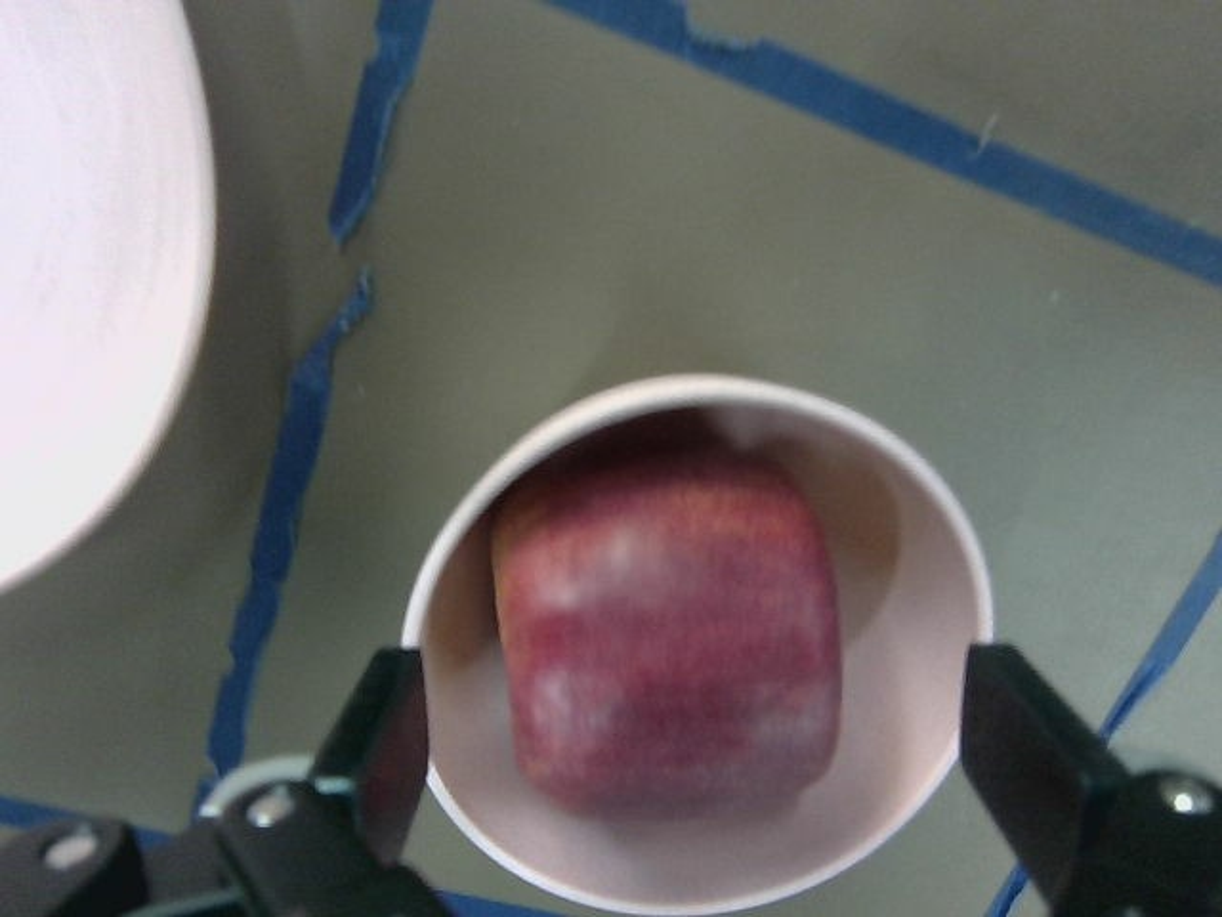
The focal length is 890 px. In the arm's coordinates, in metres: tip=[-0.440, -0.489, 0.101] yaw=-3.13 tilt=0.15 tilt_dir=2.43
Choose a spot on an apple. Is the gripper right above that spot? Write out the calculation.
Apple: pixel (663, 583)
Where the gripper would land: (689, 667)
Offset right in the image: about -0.004 m
Offset up in the image: about 0.014 m
Image right, in the arm's axes = (cos(yaw), sin(yaw)) = (cos(-3.13), sin(-3.13)) = (-1.000, -0.012)
Image up, in the arm's axes = (-sin(yaw), cos(yaw)) = (0.012, -1.000)
Move = offset right * image right + offset up * image up = -0.004 * (-1.000, -0.012) + 0.014 * (0.012, -1.000) = (0.004, -0.014) m
Goal = tip + move = (-0.440, -0.489) + (0.004, -0.014) = (-0.436, -0.503) m
Length of the move = sqrt(0.004^2 + (-0.014)^2) = 0.015 m
Lined up (within 0.02 m)? 0.015 < 0.02, so yes
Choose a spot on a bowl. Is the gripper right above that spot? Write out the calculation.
Bowl: pixel (902, 539)
Where the gripper would land: (689, 667)
Offset right in the image: about 0.052 m
Offset up in the image: about 0.008 m
Image right, in the arm's axes = (cos(yaw), sin(yaw)) = (cos(-3.13), sin(-3.13)) = (-1.000, -0.012)
Image up, in the arm's axes = (-sin(yaw), cos(yaw)) = (0.012, -1.000)
Move = offset right * image right + offset up * image up = 0.052 * (-1.000, -0.012) + 0.008 * (0.012, -1.000) = (-0.052, -0.009) m
Goal = tip + move = (-0.440, -0.489) + (-0.052, -0.009) = (-0.492, -0.498) m
Length of the move = sqrt((-0.052)^2 + (-0.009)^2) = 0.053 m
Lined up (within 0.02 m)? 0.053 >= 0.02, so no
